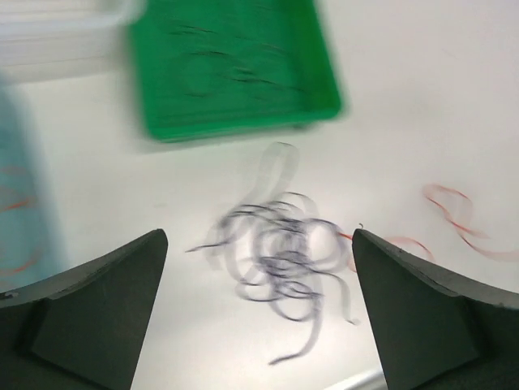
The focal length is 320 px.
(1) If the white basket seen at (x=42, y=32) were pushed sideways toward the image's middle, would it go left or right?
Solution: Right.
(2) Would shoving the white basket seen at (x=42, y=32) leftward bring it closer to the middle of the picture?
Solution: No.
